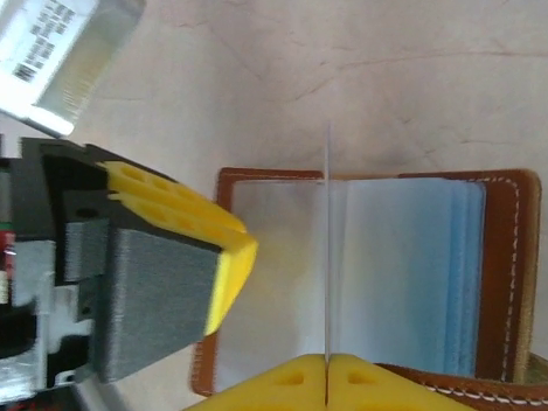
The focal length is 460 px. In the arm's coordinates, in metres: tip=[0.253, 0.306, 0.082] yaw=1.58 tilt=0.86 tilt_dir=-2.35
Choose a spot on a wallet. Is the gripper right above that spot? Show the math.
Wallet: pixel (536, 409)
Going straight down, the gripper lands at: (449, 339)
Error right in the picture ≈ 0.031 m
Error up in the picture ≈ -0.009 m
Picture right, in the arm's axes = (cos(yaw), sin(yaw)) = (cos(1.58), sin(1.58)) = (-0.009, 1.000)
Picture up, in the arm's axes = (-sin(yaw), cos(yaw)) = (-1.000, -0.009)
Move = error right × picture right + error up × picture up = 0.031 × (-0.009, 1.000) + (-0.009) × (-1.000, -0.009) = (0.009, 0.031) m
Goal = tip + move = (0.253, 0.306) + (0.009, 0.031) = (0.262, 0.337) m
Distance to move = √(0.009² + 0.031²) = 0.032 m
Lined up (within 0.02 m)? 0.032 ≥ 0.02, so no
